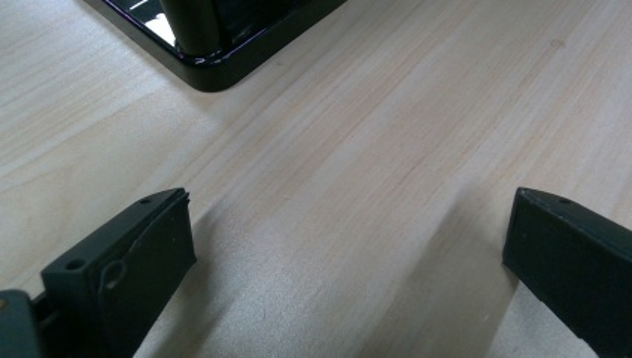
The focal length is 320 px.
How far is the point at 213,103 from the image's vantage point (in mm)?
123

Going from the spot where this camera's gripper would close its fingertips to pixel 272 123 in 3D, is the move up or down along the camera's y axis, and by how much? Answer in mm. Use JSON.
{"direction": "up", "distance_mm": 28}

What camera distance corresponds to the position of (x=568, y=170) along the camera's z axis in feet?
0.362

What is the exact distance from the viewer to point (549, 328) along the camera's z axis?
88mm

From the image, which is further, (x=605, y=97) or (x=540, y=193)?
(x=605, y=97)

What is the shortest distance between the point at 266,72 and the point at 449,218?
0.088 metres

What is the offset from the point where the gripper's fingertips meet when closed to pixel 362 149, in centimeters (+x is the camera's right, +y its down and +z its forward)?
(0.7, -1.8, 0.0)

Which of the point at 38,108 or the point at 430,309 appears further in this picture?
the point at 38,108

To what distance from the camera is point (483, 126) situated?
0.119 meters

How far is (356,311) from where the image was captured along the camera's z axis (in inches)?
3.56

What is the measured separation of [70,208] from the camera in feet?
0.341

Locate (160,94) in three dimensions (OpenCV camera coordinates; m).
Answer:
(-0.061, -0.033, 0.125)

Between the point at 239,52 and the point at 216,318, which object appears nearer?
the point at 216,318

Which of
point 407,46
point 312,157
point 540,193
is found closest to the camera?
point 540,193

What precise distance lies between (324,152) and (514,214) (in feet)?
0.197

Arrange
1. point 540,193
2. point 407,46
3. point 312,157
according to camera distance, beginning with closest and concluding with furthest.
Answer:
point 540,193, point 312,157, point 407,46

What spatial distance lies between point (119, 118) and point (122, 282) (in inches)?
3.30

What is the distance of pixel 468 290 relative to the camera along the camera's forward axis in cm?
9.3

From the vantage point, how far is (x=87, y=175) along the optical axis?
109 mm

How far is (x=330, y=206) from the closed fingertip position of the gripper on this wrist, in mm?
10

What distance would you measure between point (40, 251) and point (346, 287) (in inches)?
3.66

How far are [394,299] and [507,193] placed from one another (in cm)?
5.3

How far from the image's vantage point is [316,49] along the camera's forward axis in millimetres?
136

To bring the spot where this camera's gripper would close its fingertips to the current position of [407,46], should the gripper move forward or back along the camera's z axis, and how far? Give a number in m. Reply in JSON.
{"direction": "forward", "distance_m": 0.024}

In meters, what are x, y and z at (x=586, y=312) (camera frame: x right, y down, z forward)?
(0.055, 0.027, 0.065)

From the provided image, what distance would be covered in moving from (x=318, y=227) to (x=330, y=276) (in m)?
0.015

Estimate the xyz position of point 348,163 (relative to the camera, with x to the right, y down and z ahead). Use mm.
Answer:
(11, -5, 112)
